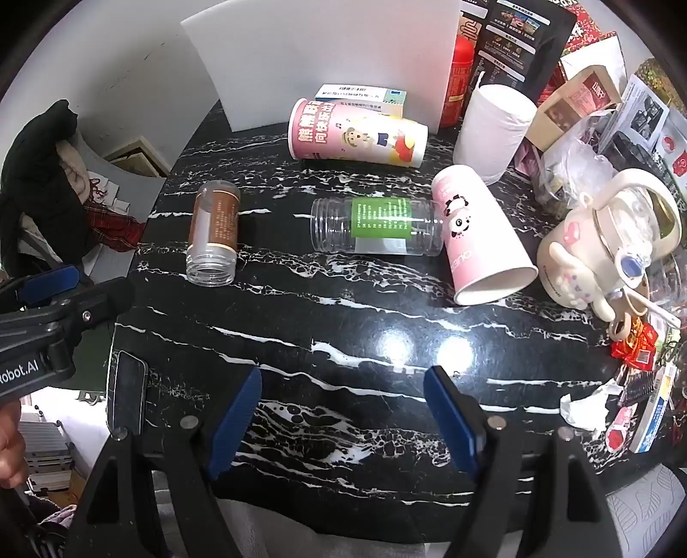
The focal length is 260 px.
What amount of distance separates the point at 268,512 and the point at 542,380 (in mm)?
349

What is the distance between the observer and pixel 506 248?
19.0cm

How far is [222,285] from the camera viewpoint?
0.30 metres

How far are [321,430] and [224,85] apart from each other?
49.7 cm

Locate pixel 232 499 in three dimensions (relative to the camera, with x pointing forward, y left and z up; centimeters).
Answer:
(22.8, 13.2, -24.4)

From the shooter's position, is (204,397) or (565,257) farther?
(204,397)

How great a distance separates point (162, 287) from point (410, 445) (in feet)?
1.21

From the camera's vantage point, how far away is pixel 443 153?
32.1cm

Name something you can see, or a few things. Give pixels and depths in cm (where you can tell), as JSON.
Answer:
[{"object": "brown label", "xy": [215, 234], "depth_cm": 25.2}, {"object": "cream kettle-shaped mug", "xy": [610, 241]}, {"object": "black marble table", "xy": [344, 326], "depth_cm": 27.1}, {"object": "white roll", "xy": [494, 129], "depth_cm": 21.0}, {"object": "phone", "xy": [127, 393], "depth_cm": 26.7}, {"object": "green label", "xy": [378, 228], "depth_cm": 23.7}]

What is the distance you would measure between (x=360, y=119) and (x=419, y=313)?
0.23 metres

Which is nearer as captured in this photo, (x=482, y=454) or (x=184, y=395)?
(x=482, y=454)

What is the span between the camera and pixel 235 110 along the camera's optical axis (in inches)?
13.22

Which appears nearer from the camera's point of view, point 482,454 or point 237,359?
point 482,454

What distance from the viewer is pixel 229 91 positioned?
29.6 cm

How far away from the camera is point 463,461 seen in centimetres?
6.8

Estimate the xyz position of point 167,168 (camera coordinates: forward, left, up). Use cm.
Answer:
(78.1, 68.6, 50.7)

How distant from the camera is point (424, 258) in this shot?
0.924 feet

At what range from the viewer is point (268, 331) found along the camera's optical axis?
0.913 feet
